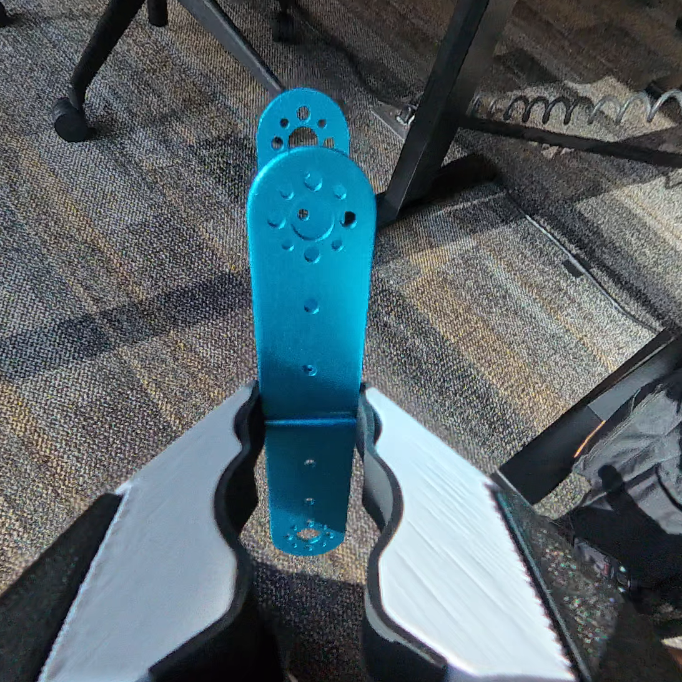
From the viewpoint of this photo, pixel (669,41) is 2014 millimetres away.
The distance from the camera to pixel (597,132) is 1538 millimetres.
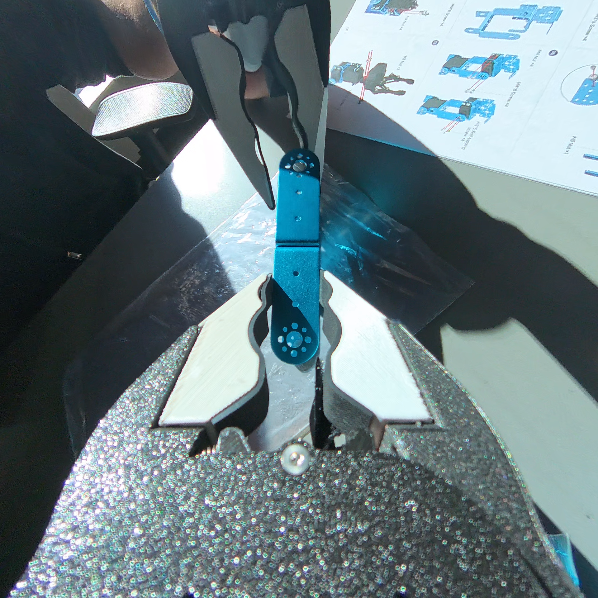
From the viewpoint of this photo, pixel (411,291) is 175 millimetres away.
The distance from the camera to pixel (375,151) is 208 millimetres.
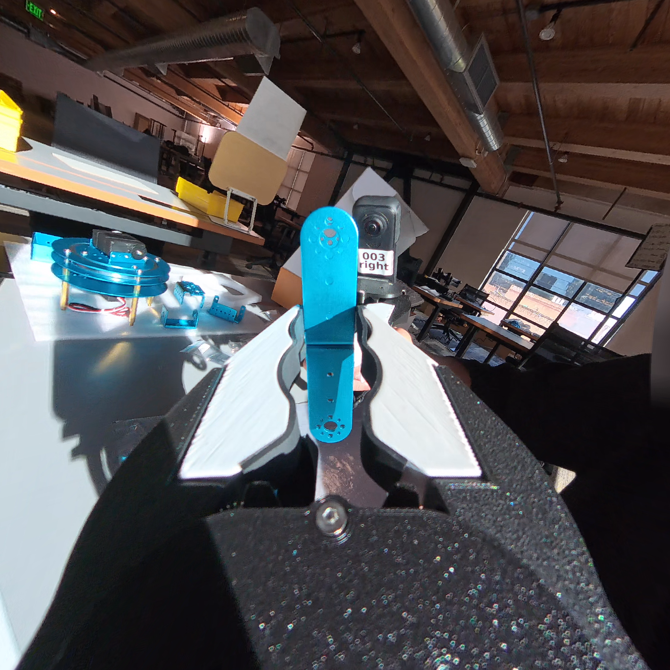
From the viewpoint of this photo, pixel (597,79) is 2698 millimetres away.
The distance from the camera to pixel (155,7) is 4422 millimetres.
